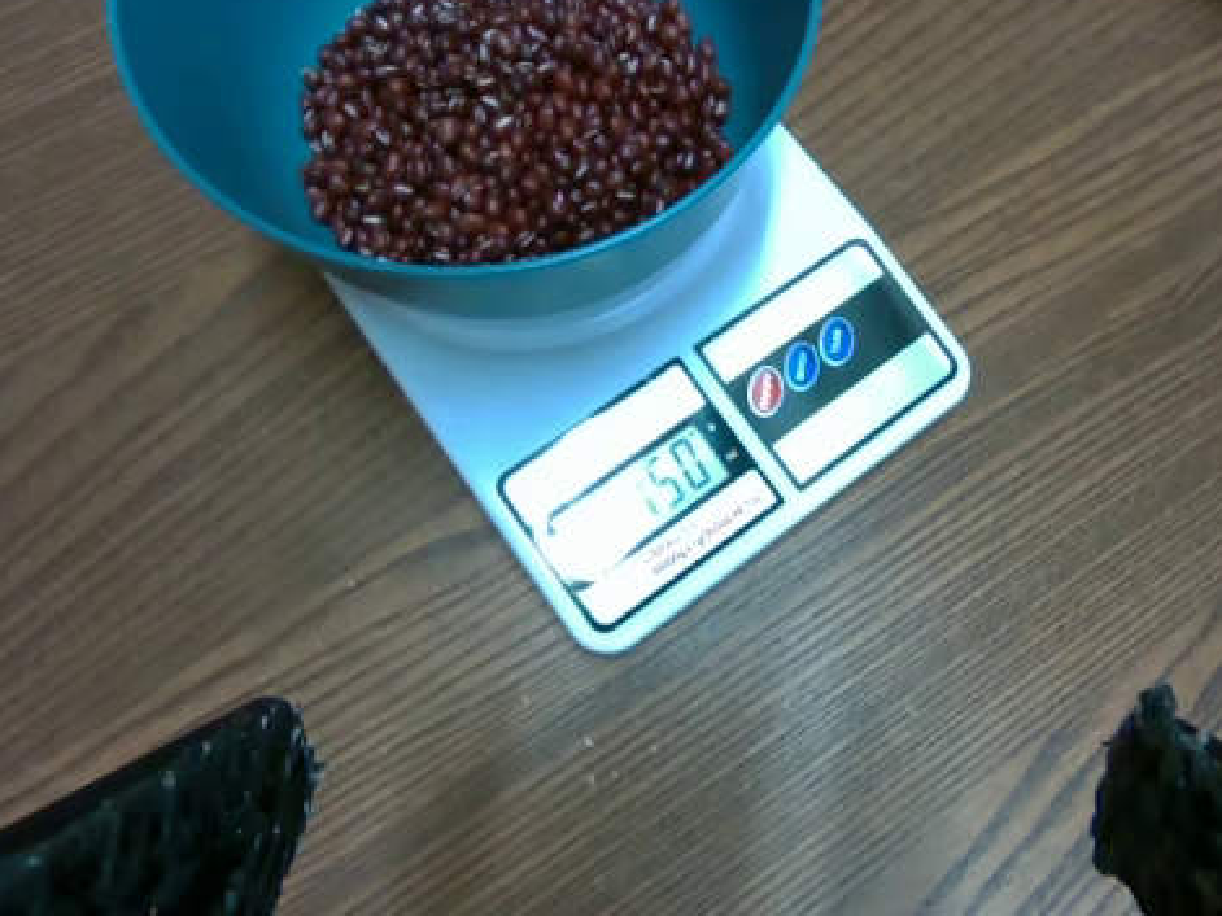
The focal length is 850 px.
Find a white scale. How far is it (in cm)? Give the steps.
Location: (652, 421)
Edges: (463, 475), (849, 203)
Size in pixels = sqrt((849 - 463)^2 + (475 - 203)^2) = 472 px
True size ≈ 15.0 cm
Depth = focal length * true size / size in pixels = 850 * 15.0 / 472 = 27.0 cm
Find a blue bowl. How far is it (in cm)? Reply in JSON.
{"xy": [219, 42], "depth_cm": 21.9}
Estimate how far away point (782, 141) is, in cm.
28.2
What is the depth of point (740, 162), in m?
0.19
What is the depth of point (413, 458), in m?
0.27
